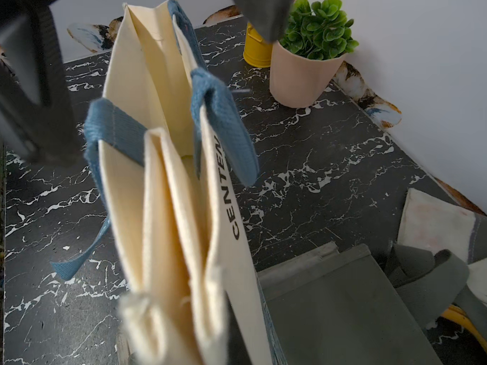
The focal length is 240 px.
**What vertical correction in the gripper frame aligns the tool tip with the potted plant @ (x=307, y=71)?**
up by 1.5 in

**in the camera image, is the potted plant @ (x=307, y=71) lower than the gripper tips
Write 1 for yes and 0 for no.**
0

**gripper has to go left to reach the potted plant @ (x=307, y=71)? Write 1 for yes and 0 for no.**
0

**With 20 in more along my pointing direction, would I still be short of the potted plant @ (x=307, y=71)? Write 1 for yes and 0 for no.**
0

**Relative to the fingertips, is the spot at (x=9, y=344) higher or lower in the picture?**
lower

